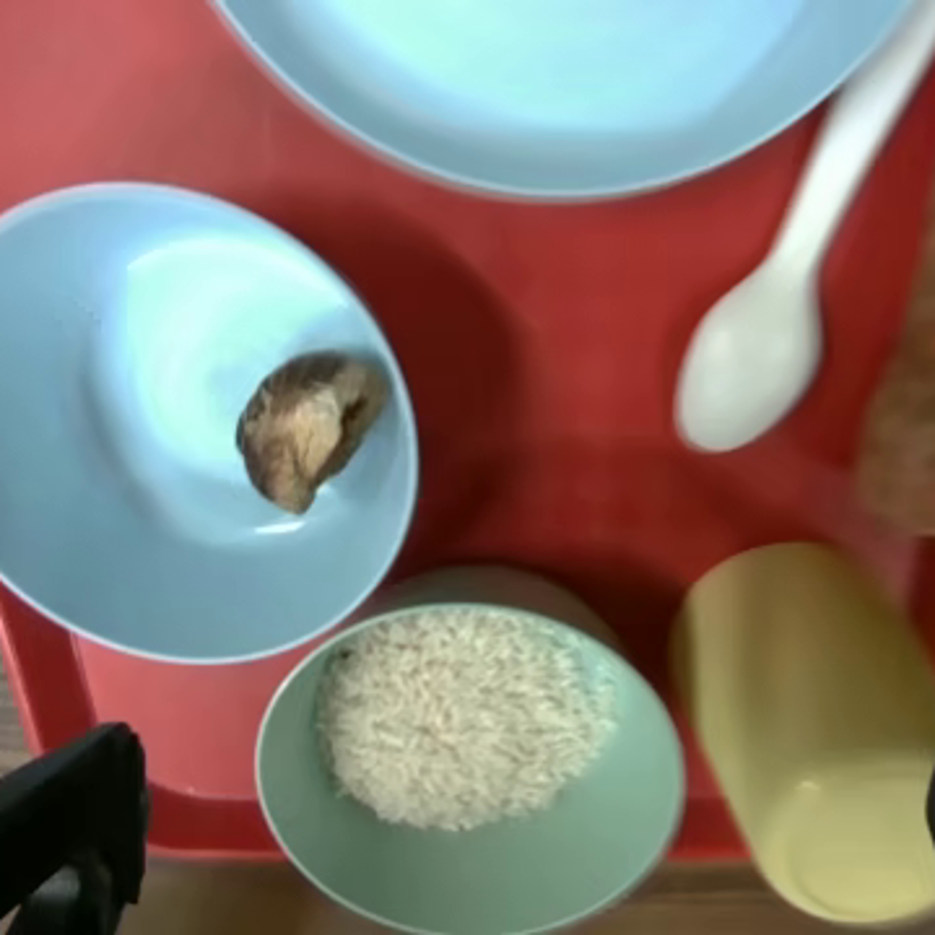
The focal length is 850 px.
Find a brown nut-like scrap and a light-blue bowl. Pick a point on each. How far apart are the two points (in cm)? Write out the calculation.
Brown nut-like scrap: pixel (320, 398), depth ≈ 21.0 cm
Light-blue bowl: pixel (123, 299), depth ≈ 22.9 cm
Gap across the image ≈ 6.6 cm
Depth gap = 22.9 - 21.0 = 1.9 cm
Distance = sqrt(gap across the image^2 + depth gap^2) = sqrt(6.6^2 + 1.9^2) = 6.9 cm
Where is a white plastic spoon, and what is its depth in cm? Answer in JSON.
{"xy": [754, 351], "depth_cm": 22.6}
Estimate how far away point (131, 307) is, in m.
0.23
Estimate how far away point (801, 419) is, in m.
0.24
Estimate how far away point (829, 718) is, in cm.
19.8
